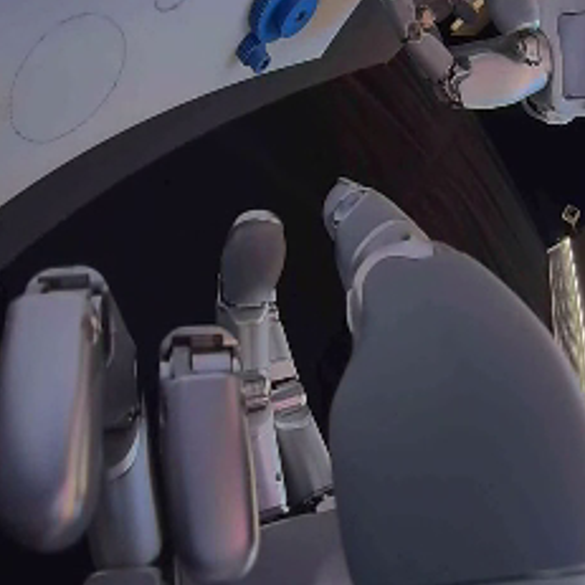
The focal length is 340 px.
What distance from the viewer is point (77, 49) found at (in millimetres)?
129

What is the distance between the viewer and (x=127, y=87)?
17.9 cm

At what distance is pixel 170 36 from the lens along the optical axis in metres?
0.173

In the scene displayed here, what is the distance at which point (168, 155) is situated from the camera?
31.9 centimetres

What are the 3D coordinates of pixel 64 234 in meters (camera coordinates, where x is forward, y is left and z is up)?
(0.244, 0.184, 0.038)

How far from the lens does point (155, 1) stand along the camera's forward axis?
0.469ft

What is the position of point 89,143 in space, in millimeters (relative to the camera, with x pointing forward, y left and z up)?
(188, 127, 74)

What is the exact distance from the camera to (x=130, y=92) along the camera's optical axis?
185mm

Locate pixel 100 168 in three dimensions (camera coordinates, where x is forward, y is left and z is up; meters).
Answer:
(0.242, 0.152, 0.077)

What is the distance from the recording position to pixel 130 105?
0.193m

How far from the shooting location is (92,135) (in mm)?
185

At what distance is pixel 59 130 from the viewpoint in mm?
158
